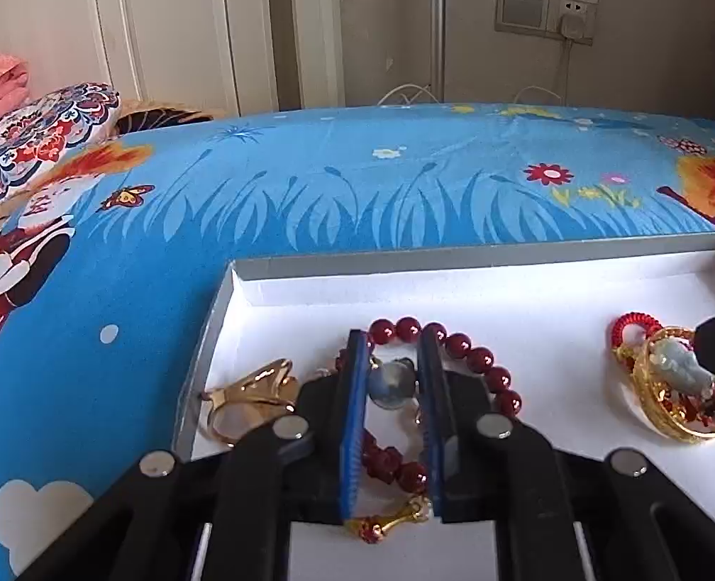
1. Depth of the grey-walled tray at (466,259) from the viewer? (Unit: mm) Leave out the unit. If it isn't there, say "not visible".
204
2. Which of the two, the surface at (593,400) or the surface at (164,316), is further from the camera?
surface at (164,316)
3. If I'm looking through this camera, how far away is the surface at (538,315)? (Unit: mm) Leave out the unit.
201
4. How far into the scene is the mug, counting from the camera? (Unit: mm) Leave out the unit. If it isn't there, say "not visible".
not visible
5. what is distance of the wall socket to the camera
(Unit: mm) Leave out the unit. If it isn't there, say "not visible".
565
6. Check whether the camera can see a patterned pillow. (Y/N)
Y
